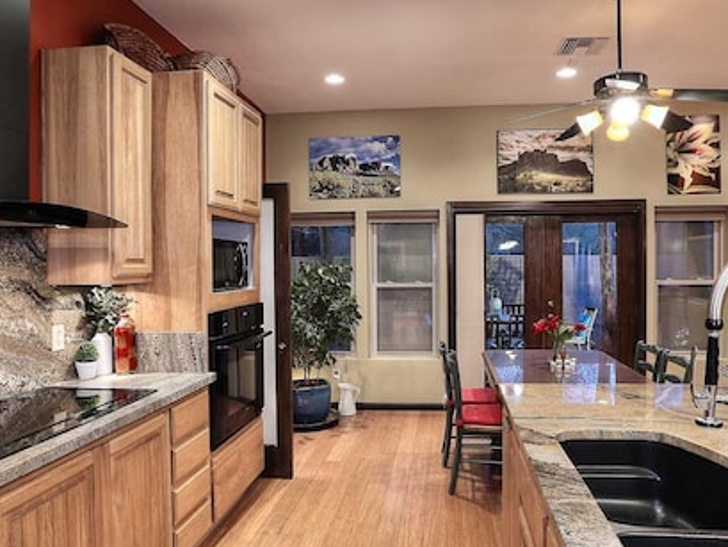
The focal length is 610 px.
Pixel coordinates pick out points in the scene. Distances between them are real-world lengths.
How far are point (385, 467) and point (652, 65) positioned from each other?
3623 mm

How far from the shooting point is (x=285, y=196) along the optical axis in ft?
13.7

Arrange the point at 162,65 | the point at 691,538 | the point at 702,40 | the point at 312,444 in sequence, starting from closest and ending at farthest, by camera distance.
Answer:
the point at 691,538
the point at 162,65
the point at 702,40
the point at 312,444

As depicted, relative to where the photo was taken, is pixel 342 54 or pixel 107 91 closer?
pixel 107 91

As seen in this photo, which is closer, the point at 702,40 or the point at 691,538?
the point at 691,538

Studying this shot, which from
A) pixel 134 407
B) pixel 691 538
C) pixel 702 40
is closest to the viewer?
pixel 691 538

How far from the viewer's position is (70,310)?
2921mm

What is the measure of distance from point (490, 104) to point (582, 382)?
3566mm

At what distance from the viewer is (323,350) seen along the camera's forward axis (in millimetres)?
5549

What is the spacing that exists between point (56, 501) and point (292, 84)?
12.9 ft

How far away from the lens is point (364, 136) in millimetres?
5990

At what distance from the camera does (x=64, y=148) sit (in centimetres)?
269

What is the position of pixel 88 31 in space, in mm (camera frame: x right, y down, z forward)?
(-1381, -1212, 3047)

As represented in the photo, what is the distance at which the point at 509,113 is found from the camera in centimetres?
585

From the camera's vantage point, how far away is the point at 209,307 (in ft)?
10.2

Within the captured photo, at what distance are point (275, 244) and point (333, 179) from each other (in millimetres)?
2055

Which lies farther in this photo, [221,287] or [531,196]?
[531,196]

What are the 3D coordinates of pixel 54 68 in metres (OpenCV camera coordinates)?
(-1.37, -0.90, 2.69)

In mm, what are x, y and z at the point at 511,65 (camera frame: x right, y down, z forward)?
(1115, -1573, 4602)

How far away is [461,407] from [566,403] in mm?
1728

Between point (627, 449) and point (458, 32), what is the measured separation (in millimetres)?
2940

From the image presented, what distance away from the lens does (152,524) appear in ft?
8.15

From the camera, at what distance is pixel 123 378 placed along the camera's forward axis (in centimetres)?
294
